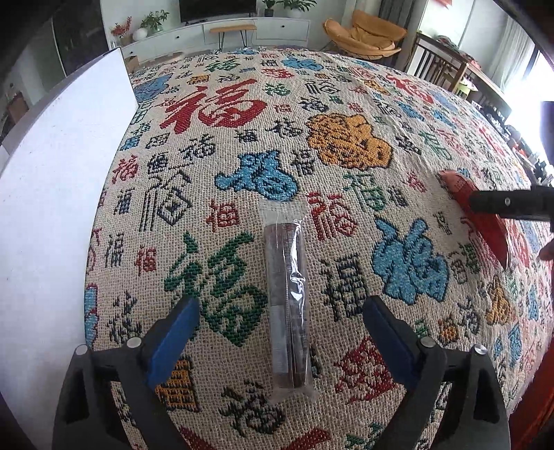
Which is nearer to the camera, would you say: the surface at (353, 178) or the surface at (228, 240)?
The surface at (228, 240), it seems.

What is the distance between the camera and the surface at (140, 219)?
13.1 centimetres, roughly.

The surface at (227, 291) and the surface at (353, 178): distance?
About 12.6 centimetres, straight-line.

